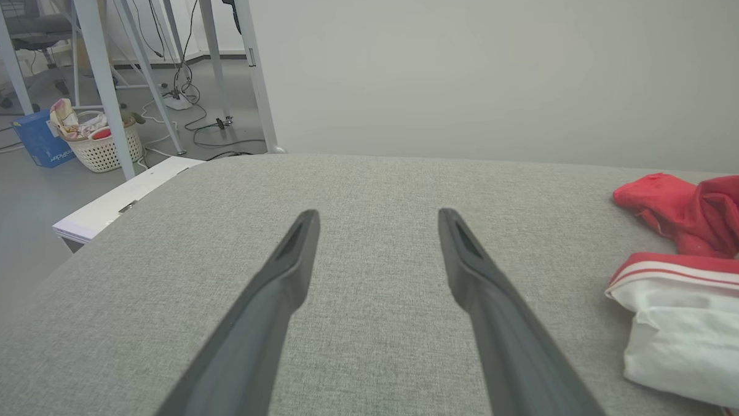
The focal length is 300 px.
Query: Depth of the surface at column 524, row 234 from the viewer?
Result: About 26 cm.
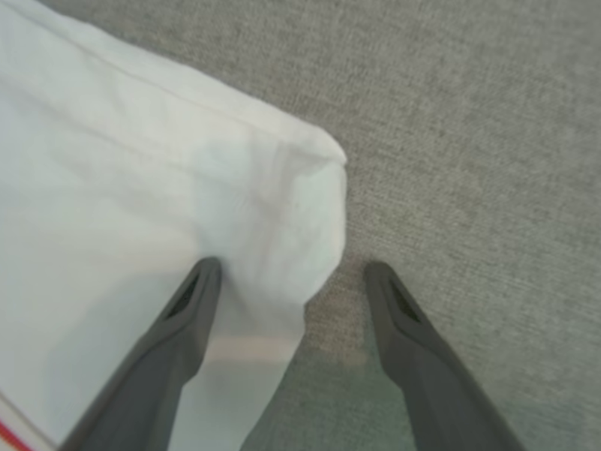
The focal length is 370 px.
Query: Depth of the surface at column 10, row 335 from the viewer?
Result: About 9 cm.
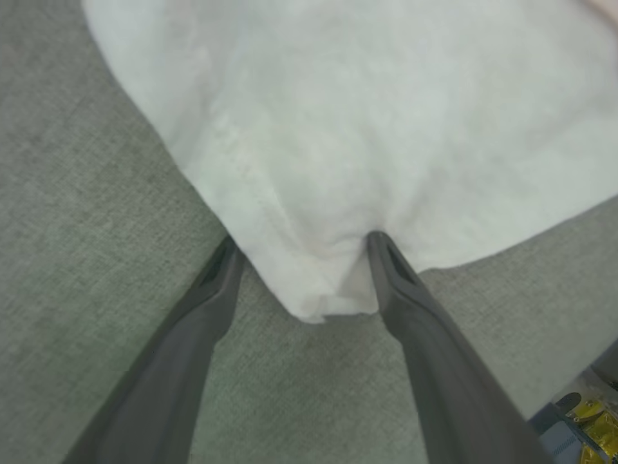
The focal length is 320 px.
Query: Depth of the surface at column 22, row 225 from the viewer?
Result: About 7 cm.
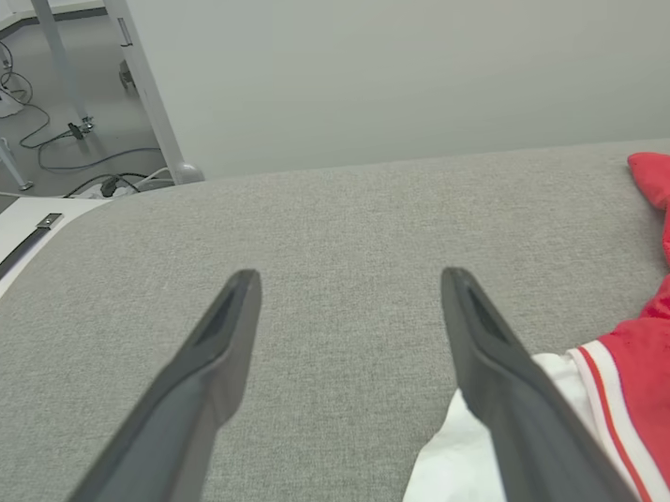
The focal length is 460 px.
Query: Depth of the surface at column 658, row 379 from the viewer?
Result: About 21 cm.
